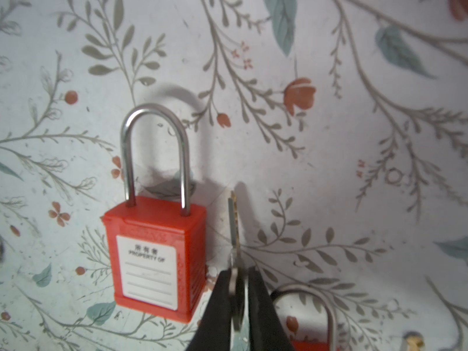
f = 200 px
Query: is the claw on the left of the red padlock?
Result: No
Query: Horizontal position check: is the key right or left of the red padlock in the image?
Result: Right
